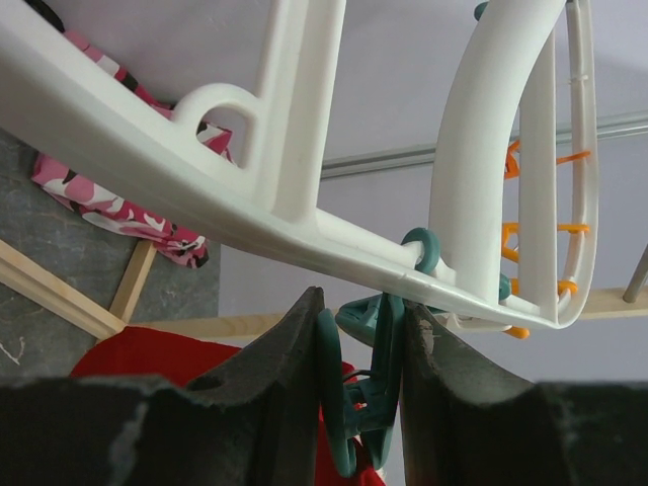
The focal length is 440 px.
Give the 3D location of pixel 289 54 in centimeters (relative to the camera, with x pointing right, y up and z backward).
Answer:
(-0.7, 4.1, -9.6)

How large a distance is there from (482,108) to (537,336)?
618mm

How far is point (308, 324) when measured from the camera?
110 mm

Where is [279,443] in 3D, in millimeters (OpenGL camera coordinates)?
(-7, -32, -70)

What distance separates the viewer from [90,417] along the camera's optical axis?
0.033m

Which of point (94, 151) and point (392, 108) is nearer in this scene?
point (94, 151)

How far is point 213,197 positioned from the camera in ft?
0.245

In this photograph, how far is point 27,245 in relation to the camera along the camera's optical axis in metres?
0.462

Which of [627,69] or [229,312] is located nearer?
[627,69]

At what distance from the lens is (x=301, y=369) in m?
0.090

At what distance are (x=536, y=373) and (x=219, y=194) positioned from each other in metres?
0.684

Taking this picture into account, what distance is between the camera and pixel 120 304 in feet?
1.813

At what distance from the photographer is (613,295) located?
1.192ft

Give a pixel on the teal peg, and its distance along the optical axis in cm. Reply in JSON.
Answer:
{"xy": [370, 416], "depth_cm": 11.7}

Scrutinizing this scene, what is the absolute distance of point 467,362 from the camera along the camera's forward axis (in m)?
0.082

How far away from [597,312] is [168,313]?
0.549 metres

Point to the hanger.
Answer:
(233,172)

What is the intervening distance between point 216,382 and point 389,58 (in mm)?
576

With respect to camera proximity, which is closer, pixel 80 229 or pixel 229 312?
pixel 80 229
